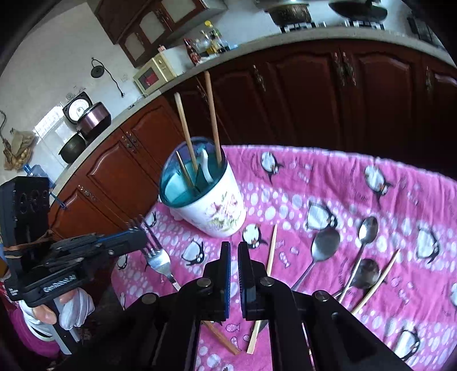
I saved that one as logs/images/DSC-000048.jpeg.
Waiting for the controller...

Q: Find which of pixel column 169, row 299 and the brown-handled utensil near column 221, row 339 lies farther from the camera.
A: brown-handled utensil near column 221, row 339
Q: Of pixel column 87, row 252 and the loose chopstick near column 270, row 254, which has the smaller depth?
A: pixel column 87, row 252
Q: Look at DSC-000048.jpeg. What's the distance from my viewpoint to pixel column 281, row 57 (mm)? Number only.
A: 558
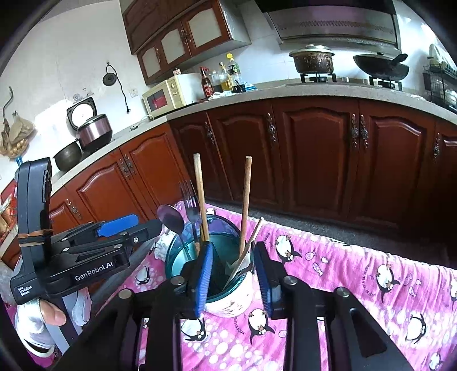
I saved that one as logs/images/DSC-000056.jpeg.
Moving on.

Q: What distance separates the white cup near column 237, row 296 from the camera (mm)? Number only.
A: 203
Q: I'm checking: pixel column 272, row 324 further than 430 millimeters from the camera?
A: no
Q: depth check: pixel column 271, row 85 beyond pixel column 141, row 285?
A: yes
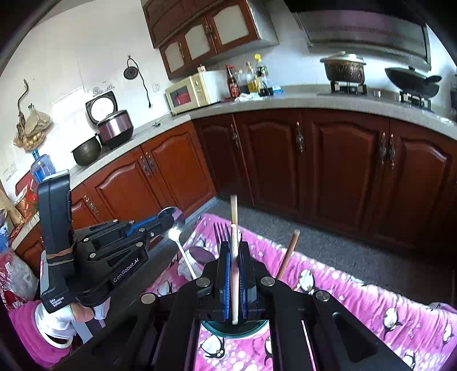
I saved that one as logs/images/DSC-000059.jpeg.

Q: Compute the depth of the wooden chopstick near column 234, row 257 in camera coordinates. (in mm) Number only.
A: 107
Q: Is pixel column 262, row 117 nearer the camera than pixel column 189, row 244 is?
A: no
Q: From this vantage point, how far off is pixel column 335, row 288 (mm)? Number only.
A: 241
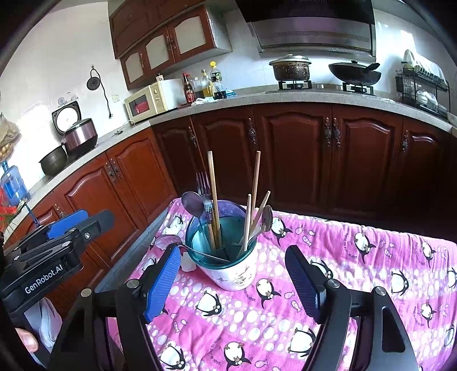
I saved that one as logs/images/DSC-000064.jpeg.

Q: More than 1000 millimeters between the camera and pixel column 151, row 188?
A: yes
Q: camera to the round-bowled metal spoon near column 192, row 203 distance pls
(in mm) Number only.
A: 297
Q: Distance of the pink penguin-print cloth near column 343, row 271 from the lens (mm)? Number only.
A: 280
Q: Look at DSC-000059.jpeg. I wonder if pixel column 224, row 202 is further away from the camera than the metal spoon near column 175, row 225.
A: yes
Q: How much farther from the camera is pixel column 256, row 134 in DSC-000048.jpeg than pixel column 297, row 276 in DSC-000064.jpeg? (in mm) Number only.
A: 948
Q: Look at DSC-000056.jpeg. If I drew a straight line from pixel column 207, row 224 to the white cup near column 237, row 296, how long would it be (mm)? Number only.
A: 114
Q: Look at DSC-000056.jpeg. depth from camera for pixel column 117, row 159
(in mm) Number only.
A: 909
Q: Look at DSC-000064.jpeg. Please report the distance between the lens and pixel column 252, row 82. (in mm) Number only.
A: 1164
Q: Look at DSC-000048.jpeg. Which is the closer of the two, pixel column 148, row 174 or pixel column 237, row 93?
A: pixel column 237, row 93
